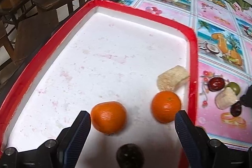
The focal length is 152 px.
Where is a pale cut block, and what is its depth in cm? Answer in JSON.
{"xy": [172, 79], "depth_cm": 17.8}
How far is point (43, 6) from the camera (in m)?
0.835
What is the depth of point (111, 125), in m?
0.136
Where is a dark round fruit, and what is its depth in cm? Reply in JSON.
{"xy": [130, 157], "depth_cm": 12.3}
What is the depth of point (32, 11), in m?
1.297
